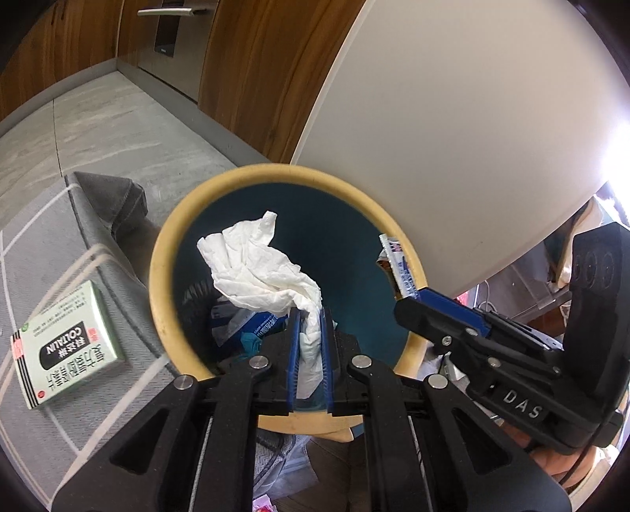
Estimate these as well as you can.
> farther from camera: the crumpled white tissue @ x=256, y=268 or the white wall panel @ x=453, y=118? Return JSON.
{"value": "white wall panel"}
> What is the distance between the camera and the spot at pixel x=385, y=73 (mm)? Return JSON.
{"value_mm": 187}
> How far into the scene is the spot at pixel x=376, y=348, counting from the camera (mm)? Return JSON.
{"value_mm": 264}
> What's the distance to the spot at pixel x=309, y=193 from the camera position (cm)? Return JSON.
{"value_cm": 27.4}
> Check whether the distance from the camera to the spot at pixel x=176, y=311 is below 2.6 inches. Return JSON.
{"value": false}
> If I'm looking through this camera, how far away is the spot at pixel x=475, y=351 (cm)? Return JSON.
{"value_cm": 8.8}
